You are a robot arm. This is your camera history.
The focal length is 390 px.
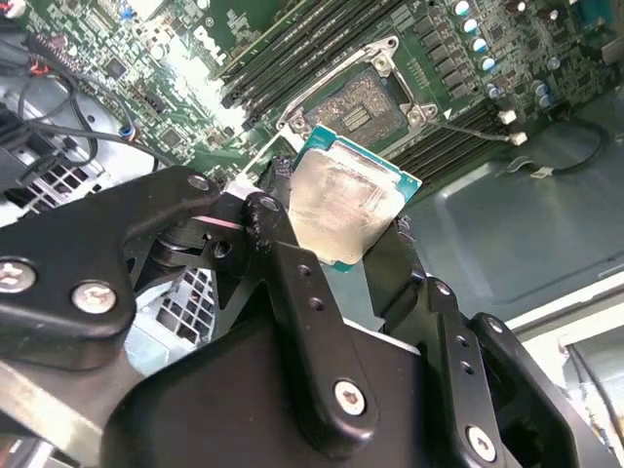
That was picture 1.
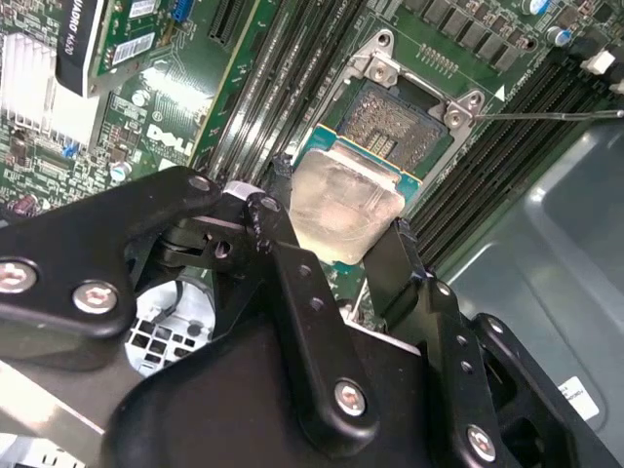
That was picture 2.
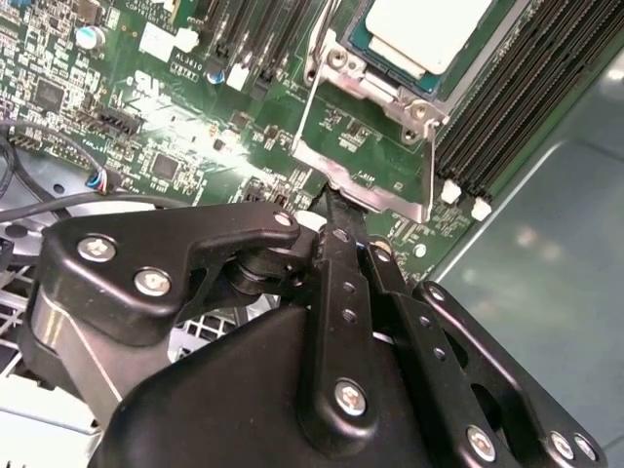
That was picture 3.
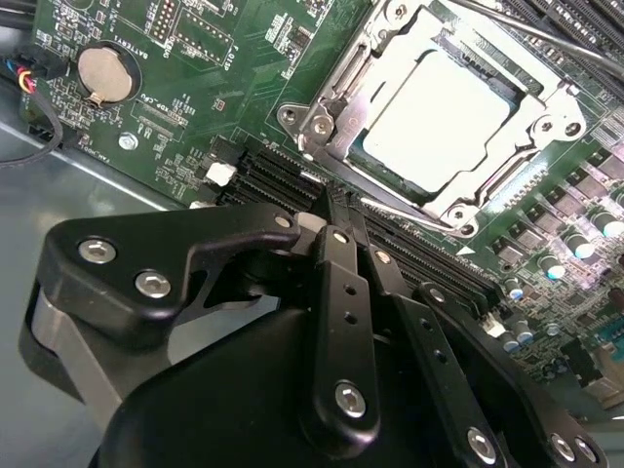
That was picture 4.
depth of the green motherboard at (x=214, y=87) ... 148 mm
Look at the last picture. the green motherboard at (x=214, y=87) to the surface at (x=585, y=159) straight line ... 149 mm
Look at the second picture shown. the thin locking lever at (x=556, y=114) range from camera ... 194 mm
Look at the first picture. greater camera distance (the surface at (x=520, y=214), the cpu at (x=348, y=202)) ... the surface at (x=520, y=214)
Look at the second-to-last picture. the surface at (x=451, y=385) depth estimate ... 76 mm
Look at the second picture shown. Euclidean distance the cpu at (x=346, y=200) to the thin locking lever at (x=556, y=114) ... 132 mm
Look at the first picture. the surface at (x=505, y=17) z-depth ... 245 mm
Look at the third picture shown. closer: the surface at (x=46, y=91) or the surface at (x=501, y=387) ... the surface at (x=501, y=387)
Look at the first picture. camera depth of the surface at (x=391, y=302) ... 129 mm
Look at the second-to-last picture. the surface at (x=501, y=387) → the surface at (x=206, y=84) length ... 165 mm
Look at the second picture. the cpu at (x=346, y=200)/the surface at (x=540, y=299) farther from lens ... the surface at (x=540, y=299)
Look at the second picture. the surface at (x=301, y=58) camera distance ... 183 mm
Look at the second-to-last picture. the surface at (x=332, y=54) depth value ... 166 mm
